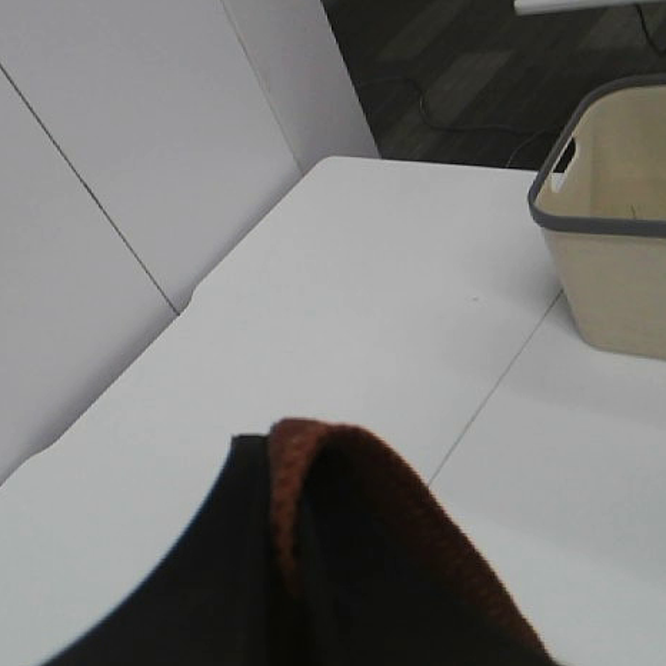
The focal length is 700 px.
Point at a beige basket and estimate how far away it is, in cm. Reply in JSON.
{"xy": [639, 283], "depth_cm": 69.1}
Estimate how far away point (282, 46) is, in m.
1.327
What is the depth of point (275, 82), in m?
1.326
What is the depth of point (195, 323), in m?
1.174
